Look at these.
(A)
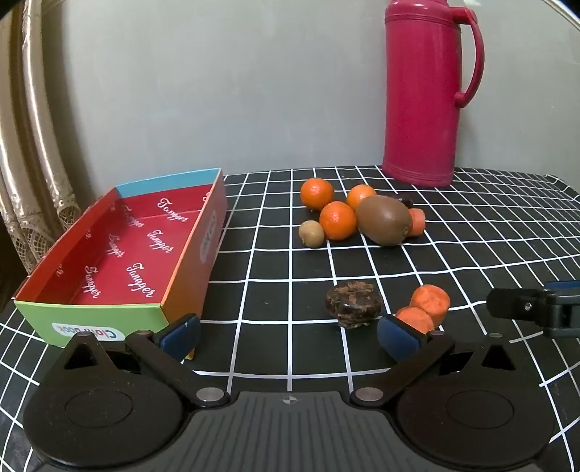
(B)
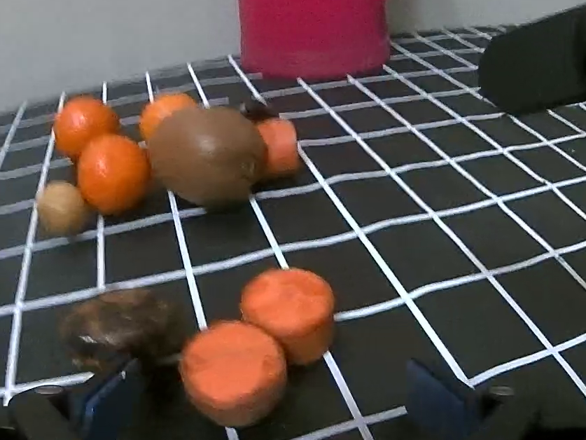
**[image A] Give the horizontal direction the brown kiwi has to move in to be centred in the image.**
left

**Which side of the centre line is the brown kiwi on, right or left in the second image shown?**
left

